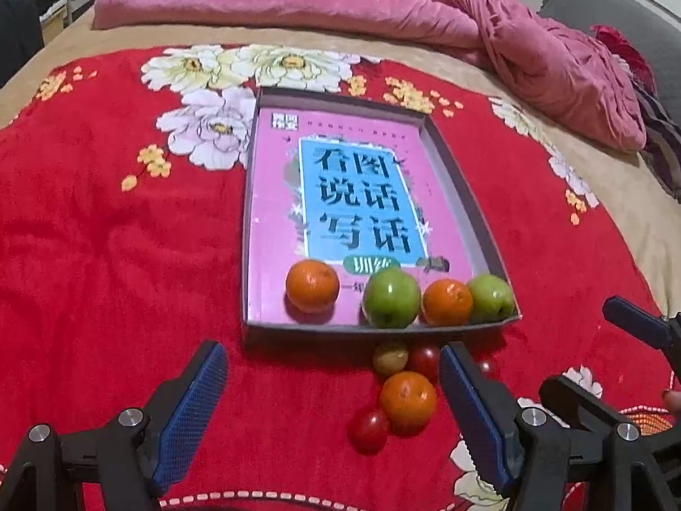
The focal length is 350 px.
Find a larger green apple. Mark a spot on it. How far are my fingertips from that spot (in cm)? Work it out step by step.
Where the fingertips would meet: at (336, 345), depth ~ 13.1 cm
Larger green apple: at (392, 300), depth ~ 24.2 cm
Ahead = object depth - fingertip depth = 24.2 - 13.1 = 11.1 cm
Right of the fingertips ~ 3.9 cm
Down from the fingertips ~ -0.3 cm
Distance = sqrt(ahead**2 + right**2 + down**2) = sqrt(11.1**2 + 3.9**2 + (-0.3)**2) = 11.8 cm
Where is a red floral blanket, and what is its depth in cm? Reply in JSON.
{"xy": [90, 263], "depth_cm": 23.7}
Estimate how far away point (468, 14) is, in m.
0.75
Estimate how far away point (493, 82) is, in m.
0.70
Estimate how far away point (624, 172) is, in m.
0.65
